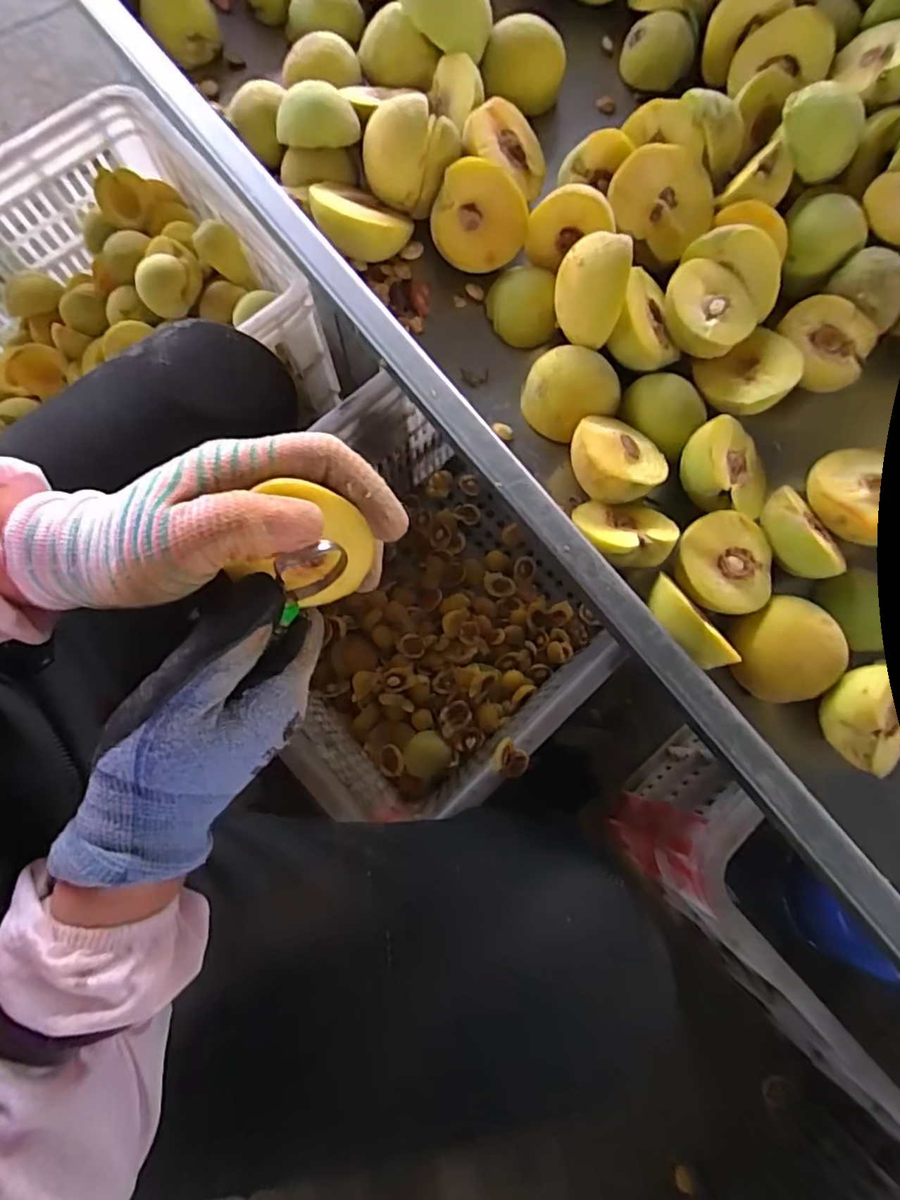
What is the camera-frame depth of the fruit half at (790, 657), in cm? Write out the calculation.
Edges: (731, 644), (848, 644)
True span parallel to the image plane ≈ 7.0 cm
Apparent span = 848 - 731 = 117 px
Focal length ≈ 550 px
Depth = focal length · true span / apparent span = 550 · 7.0 / 117 = 32.9 cm
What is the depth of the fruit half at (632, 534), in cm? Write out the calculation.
Edges: (574, 525), (680, 531)
True span parallel to the image plane ≈ 6.5 cm
Apparent span = √((680 - 574)² + (531 - 525)²) = 106 px
Depth = focal length · true span / apparent span = 550 · 6.5 / 106 = 33.7 cm
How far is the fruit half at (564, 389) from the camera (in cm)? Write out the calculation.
Edges: (520, 394), (621, 394)
True span parallel to the image plane ≈ 6.8 cm
Apparent span = 621 - 520 = 101 px
Depth = focal length · true span / apparent span = 550 · 6.8 / 101 = 37.0 cm
